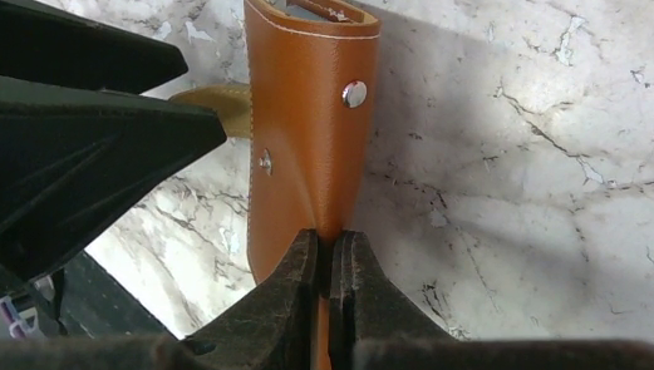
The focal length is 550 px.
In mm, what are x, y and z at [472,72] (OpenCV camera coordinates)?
(41, -32, 150)

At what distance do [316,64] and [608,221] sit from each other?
8.4cm

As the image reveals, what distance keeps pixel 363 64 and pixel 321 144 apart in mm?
22

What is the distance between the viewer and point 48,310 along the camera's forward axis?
427mm

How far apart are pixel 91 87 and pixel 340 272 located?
5.72 inches

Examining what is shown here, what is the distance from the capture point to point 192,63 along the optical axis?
23.7 cm

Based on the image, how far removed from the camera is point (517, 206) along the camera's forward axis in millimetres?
152

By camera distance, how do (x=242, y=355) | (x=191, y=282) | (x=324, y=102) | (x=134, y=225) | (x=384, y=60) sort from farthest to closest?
(x=134, y=225), (x=191, y=282), (x=384, y=60), (x=324, y=102), (x=242, y=355)

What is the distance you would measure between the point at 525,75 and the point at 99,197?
0.135 metres

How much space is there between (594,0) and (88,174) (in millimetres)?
150

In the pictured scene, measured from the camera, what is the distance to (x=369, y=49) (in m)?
0.123

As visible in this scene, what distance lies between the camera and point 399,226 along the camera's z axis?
0.183m

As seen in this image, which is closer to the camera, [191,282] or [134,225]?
[191,282]

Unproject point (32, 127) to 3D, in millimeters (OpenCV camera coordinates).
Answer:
(-81, -16, 153)

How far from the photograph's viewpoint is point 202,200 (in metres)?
0.261

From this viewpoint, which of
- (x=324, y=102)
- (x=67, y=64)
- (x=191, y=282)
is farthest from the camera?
(x=191, y=282)

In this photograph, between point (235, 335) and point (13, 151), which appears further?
point (13, 151)

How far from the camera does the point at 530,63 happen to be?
5.46 inches

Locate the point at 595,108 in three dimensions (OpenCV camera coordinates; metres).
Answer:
(0.067, -0.019, 0.131)

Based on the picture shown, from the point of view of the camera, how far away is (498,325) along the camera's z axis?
167 millimetres

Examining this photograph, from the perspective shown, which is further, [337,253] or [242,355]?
[337,253]

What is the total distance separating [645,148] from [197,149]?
13.7 centimetres

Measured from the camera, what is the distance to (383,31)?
0.167 meters
